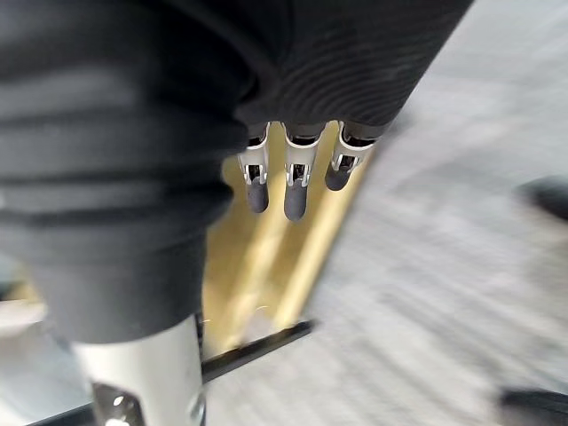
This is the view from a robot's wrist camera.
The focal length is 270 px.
### Need the farther of the spot at pixel (442, 260) and the spot at pixel (125, 391) from the camera. Answer in JSON.
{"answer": "spot at pixel (442, 260)"}

### What's the camera depth reading for the spot at pixel (384, 200) in metres? Answer in JSON.
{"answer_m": 0.581}

### Guess how far the spot at pixel (518, 335) is from the lens. Report lengths in metres. Answer in JSON.
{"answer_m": 0.441}

### Tell me the distance from the camera to the spot at pixel (554, 383). Report lengths in metres. Answer in JSON.
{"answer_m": 0.406}

### Which of these two is further from the camera: the spot at pixel (376, 384), the spot at pixel (76, 349)? Answer in JSON.
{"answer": "spot at pixel (376, 384)"}

### What's the length of the vector from the spot at pixel (518, 335) to the spot at pixel (554, 383) in metres? Answer in JSON.
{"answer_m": 0.083}

### How far apart are the spot at pixel (376, 384) and the spot at pixel (76, 349) in real space, point to point in metres? Answer in JSON.
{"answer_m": 0.644}

